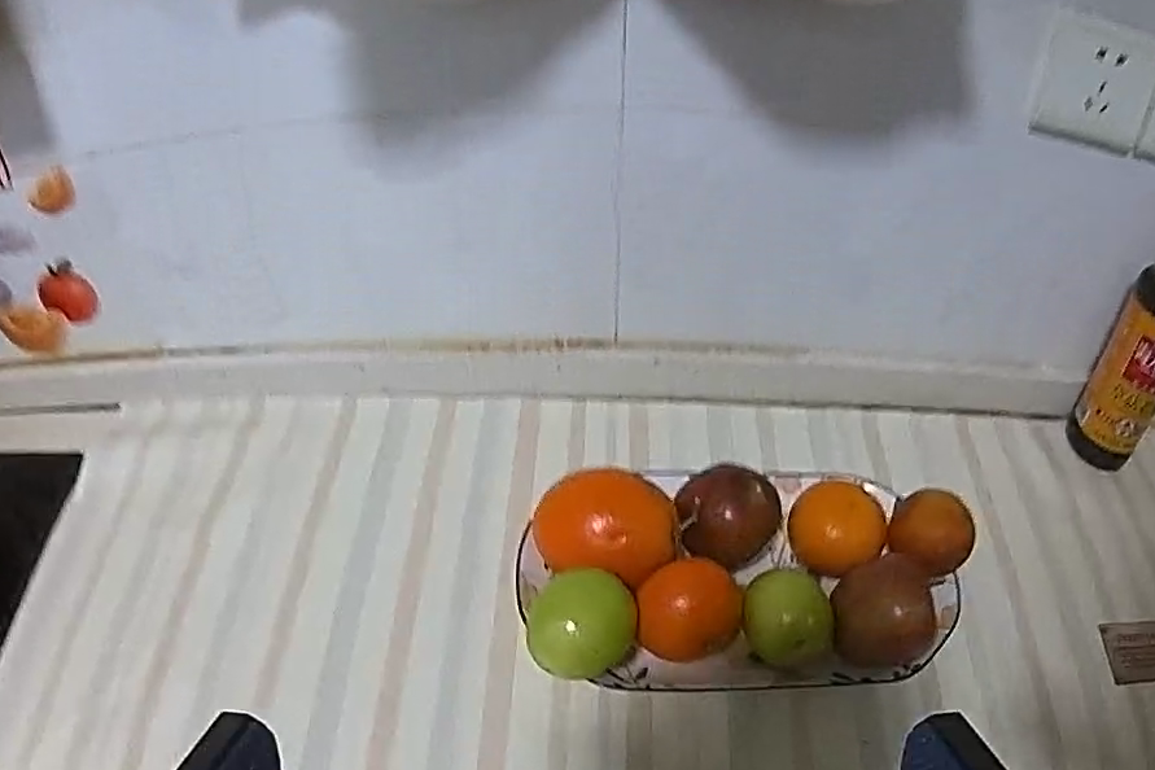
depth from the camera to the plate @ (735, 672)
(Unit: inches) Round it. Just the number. 17
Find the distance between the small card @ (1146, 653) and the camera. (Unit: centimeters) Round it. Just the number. 45
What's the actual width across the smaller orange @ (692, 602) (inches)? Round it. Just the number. 2
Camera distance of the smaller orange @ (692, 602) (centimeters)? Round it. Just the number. 41
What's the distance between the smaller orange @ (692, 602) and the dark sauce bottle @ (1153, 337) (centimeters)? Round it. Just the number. 39
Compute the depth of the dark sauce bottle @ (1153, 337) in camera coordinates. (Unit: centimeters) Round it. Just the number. 46
